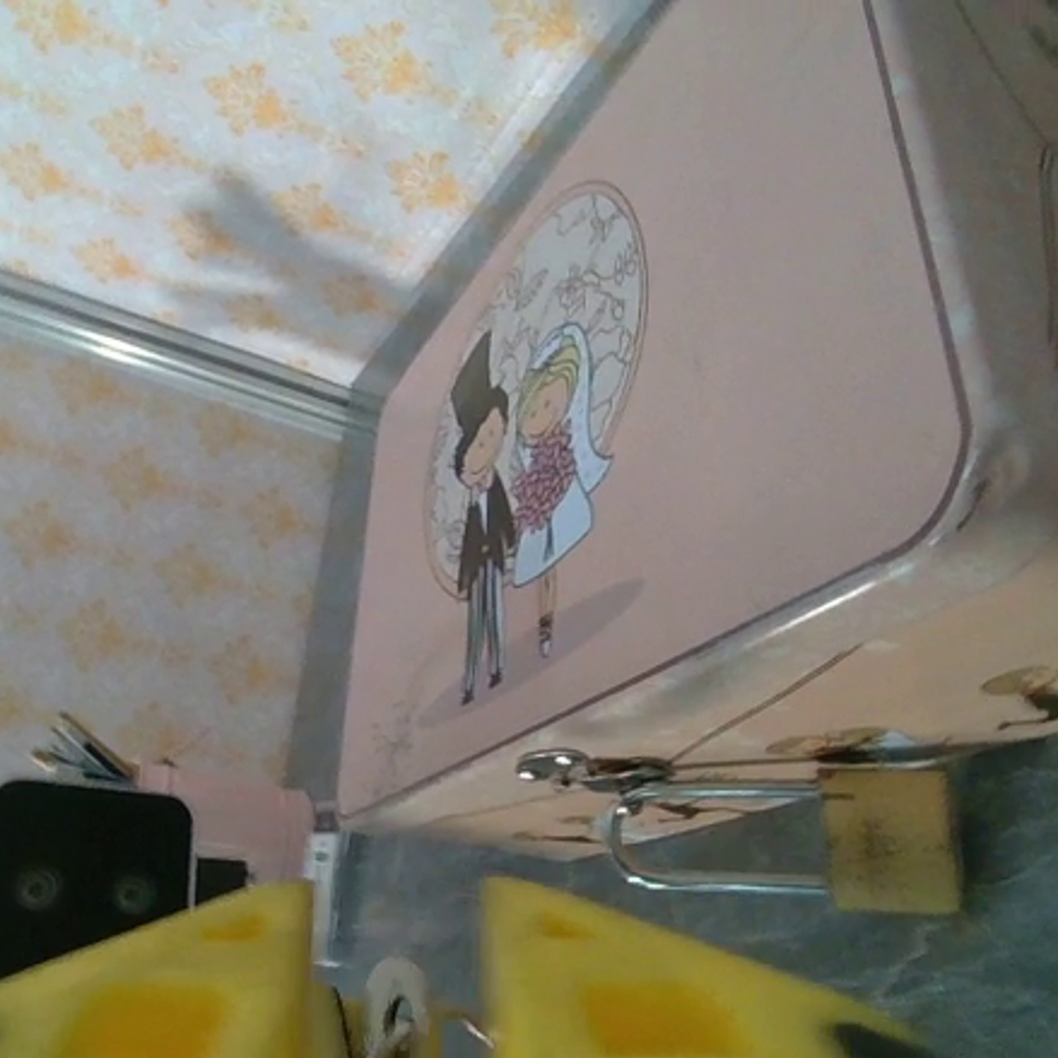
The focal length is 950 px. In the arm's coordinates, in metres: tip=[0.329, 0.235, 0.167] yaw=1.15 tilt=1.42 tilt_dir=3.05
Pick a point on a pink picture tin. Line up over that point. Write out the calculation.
Pink picture tin: at (704, 435)
Spot straight below the gripper: (902, 1015)
Gap right in the picture ≈ 0.005 m, after correcting for the viewing angle (in raw pixels, the point is left of the landing spot)
Gap up in the picture ≈ 0.104 m
Picture right, in the arm's axes = (cos(yaw), sin(yaw)) = (cos(1.15), sin(1.15)) = (0.408, 0.913)
Picture up, in the arm's axes = (-sin(yaw), cos(yaw)) = (-0.913, 0.408)
Move = gap right × picture right + gap up × picture up = 0.005 × (0.408, 0.913) + 0.104 × (-0.913, 0.408) = (-0.093, 0.047) m
Target = tip + move = (0.329, 0.235) + (-0.093, 0.047) = (0.236, 0.282) m
Length of the move = √((-0.093)² + 0.047²) = 0.104 m
Already lined up (within 0.02 m)? 0.104 ≥ 0.02, so no
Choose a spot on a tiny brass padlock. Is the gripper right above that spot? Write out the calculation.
Tiny brass padlock: at (890, 839)
Spot straight below the gripper: (902, 1015)
Gap right in the picture ≈ -0.039 m
Gap up in the picture ≈ 0.056 m
Picture right, in the arm's axes = (cos(yaw), sin(yaw)) = (cos(1.15), sin(1.15)) = (0.408, 0.913)
Picture up, in the arm's axes = (-sin(yaw), cos(yaw)) = (-0.913, 0.408)
Move = gap right × picture right + gap up × picture up = -0.039 × (0.408, 0.913) + 0.056 × (-0.913, 0.408) = (-0.067, -0.013) m
Target = tip + move = (0.329, 0.235) + (-0.067, -0.013) = (0.262, 0.222) m
Length of the move = √((-0.067)² + (-0.013)²) = 0.068 m
Lined up (within 0.02 m)? 0.068 ≥ 0.02, so no
